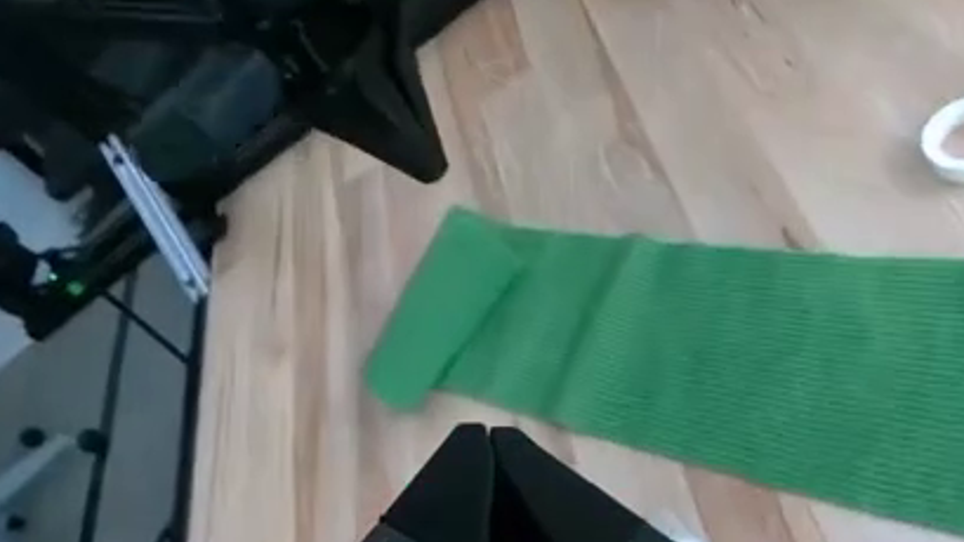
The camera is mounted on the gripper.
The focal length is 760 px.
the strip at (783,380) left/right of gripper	right
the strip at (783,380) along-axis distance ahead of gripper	17.9 centimetres
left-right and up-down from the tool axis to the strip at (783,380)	13.4 centimetres to the right; 7.0 centimetres down
